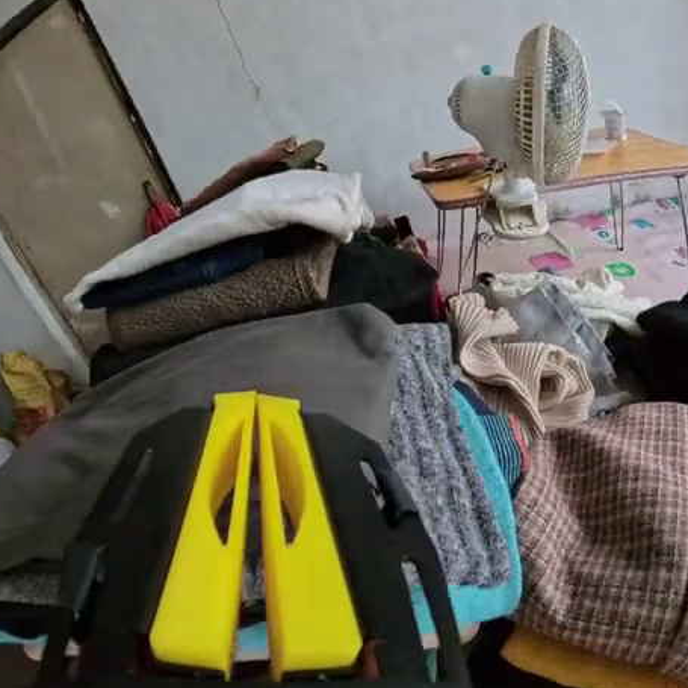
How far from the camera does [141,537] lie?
0.214 ft

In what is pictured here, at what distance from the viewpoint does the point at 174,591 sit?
5.8cm

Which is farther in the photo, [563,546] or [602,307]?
[602,307]

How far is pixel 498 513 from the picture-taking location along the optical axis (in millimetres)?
325

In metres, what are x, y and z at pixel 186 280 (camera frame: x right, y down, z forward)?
(-0.264, -0.113, 0.684)

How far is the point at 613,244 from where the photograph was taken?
1.568 metres

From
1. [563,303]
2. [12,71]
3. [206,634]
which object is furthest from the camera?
[12,71]

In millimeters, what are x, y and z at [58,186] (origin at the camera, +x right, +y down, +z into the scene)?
(-1420, -866, 1775)

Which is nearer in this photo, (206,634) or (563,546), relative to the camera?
(206,634)

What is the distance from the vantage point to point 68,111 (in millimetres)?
1572

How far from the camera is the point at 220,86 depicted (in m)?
1.578

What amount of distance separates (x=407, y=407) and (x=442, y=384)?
0.041m

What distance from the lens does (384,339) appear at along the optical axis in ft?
1.214

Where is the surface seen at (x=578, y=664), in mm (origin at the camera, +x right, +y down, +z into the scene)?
(272, 319, 338)

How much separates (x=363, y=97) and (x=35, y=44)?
153.8 centimetres

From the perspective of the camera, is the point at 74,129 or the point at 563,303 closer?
the point at 563,303

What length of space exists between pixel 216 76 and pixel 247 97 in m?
0.158

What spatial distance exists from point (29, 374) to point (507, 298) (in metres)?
2.396

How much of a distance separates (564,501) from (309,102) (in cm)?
173.6

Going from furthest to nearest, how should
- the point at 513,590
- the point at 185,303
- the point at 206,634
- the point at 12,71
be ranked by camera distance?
the point at 12,71, the point at 185,303, the point at 513,590, the point at 206,634

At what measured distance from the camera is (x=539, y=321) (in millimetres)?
1038

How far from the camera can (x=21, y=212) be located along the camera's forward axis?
1.827 meters

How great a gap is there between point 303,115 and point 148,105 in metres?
0.685
